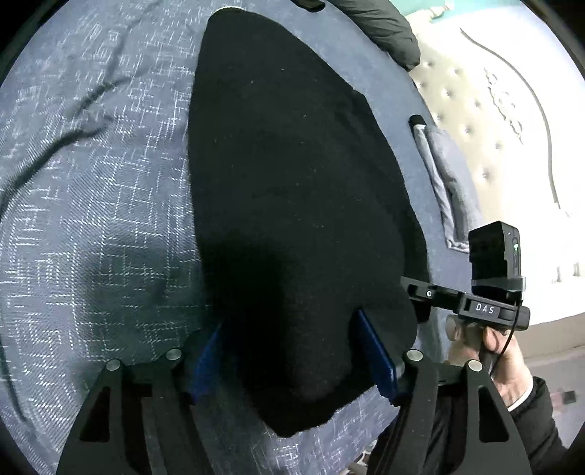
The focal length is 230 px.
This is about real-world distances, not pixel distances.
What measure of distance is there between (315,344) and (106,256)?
0.103 m

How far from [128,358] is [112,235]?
0.052 metres

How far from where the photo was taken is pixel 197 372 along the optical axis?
0.064 meters

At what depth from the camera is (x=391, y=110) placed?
391 millimetres

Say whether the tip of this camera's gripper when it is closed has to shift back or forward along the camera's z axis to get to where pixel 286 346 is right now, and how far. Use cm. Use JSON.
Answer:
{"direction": "back", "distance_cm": 3.2}

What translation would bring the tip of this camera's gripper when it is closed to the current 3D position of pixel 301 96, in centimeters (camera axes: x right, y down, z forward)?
(0.6, -16.0, 2.5)

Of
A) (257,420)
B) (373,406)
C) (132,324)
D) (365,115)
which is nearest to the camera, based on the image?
(132,324)

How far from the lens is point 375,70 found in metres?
0.433

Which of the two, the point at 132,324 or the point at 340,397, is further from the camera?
the point at 340,397

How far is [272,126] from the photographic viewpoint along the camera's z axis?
13.1 cm

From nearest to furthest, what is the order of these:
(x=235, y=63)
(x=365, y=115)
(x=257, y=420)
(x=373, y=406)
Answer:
(x=257, y=420), (x=235, y=63), (x=373, y=406), (x=365, y=115)

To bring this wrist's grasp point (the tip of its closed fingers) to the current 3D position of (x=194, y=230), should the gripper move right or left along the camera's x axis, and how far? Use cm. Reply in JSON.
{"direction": "left", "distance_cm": 5.0}

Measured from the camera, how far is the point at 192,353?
2.84 inches

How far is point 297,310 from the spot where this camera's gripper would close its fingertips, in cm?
2.9

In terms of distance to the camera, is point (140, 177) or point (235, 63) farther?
point (235, 63)

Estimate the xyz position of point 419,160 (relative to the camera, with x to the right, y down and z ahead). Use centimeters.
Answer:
(28.5, -20.2, 42.8)

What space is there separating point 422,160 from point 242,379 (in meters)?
0.561

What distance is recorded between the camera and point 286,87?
14.7cm

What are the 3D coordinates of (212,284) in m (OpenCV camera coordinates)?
(-0.040, 0.017, 0.105)

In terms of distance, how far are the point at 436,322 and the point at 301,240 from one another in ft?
0.978

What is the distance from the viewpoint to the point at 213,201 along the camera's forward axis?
4.35 inches

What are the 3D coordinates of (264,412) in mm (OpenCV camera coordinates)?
(-17, 93, 104)

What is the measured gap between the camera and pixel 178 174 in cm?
10.0

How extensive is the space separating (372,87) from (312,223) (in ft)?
1.385

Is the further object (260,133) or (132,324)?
(260,133)

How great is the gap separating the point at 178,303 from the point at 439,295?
0.641 feet

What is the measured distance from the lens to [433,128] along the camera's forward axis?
0.431 meters
